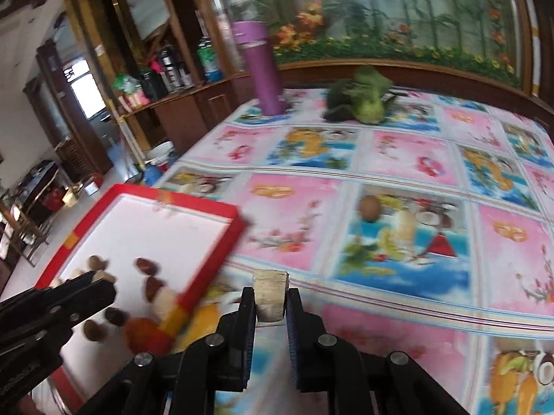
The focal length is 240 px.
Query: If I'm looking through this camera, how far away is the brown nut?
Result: 20 cm
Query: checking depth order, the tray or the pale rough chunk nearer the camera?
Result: the pale rough chunk
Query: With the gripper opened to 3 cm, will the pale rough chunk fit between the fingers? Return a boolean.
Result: true
